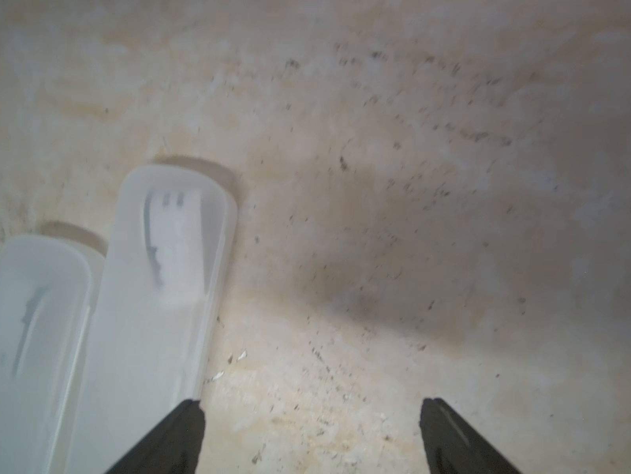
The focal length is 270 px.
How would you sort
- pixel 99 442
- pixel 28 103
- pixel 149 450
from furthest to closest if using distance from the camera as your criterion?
pixel 28 103, pixel 99 442, pixel 149 450

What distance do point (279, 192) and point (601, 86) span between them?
7.44 inches

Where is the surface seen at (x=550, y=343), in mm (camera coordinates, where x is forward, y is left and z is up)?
(146, -131, -55)

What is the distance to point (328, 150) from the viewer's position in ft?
0.556

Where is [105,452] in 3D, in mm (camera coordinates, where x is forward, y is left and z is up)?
(172, 144, -137)

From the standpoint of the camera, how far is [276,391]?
0.537 ft

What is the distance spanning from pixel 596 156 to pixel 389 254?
0.122m

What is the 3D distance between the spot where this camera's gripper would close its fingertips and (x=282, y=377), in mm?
79

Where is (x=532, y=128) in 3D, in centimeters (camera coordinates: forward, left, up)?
(15.5, -12.3, 5.7)

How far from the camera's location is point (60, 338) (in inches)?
6.99

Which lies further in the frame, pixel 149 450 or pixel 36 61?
pixel 36 61

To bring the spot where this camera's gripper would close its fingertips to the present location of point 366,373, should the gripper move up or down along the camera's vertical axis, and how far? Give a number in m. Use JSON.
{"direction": "down", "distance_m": 0.022}

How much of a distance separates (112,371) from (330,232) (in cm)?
17.3

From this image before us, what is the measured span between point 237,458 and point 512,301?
0.190 metres

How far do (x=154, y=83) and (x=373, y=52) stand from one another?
150mm

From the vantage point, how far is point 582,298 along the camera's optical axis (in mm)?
146

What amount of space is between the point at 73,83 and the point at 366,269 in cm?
24.4

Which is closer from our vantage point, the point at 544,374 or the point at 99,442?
the point at 544,374

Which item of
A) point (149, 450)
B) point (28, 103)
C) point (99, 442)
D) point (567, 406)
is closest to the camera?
point (149, 450)

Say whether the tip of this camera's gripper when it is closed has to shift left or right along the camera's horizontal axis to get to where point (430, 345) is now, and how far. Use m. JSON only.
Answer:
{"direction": "right", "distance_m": 0.068}

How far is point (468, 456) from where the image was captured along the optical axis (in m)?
0.065

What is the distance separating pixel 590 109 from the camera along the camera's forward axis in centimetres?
15.2

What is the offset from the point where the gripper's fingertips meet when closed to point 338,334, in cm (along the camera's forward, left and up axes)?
(6.9, -1.5, -0.1)

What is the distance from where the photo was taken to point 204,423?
0.092 meters

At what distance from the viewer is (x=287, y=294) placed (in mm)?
167

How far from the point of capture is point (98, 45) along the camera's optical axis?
19.6 centimetres

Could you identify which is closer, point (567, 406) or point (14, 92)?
point (567, 406)
